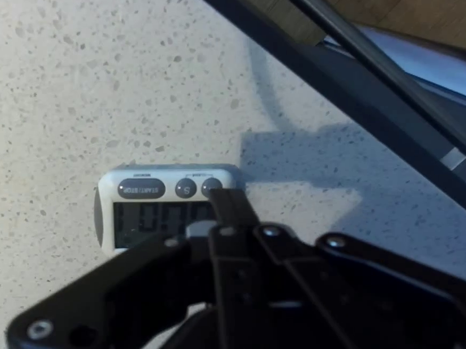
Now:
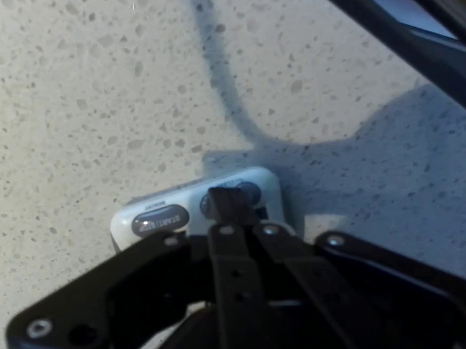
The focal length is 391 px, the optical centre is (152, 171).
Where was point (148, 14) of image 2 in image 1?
[125, 46]
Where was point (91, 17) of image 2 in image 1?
[82, 47]
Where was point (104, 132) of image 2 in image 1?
[88, 133]
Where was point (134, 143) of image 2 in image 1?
[111, 143]
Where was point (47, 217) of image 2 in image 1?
[39, 201]
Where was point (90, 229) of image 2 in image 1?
[74, 212]
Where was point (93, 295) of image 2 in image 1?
on the gripper
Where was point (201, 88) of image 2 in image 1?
[163, 102]
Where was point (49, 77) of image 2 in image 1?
[48, 89]
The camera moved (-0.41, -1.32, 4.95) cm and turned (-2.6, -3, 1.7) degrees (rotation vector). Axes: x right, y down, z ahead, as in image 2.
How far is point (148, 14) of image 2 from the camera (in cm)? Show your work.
Same point in image 1: (125, 46)
Lens distortion: small
With the camera's turn undone = (125, 46) rotated by (2.6, 3, -1.7) degrees = (141, 27)
Disparity in y = 27 - 14 = 13 px
Pixels from centre = 27 - 171 = -144 px
Depth = (focal length · move down - pixels from centre · move ahead) / disparity = (391 · (-1.32) - (-144) · 4.95) / 13 = (-516.12 - (-712.8)) / 13 = 196.68 / 13 = 15.1 cm
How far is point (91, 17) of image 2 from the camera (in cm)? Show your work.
Same point in image 1: (82, 47)
Lens distortion: small
With the camera's turn undone = (82, 47) rotated by (2.6, 3, -1.7) degrees = (98, 30)
Disparity in y = 30 - 17 = 13 px
Pixels from centre = 30 - 171 = -141 px
Depth = (focal length · move down - pixels from centre · move ahead) / disparity = (391 · (-1.32) - (-141) · 4.95) / 13 = (-516.12 - (-697.95)) / 13 = 181.83 / 13 = 14.0 cm
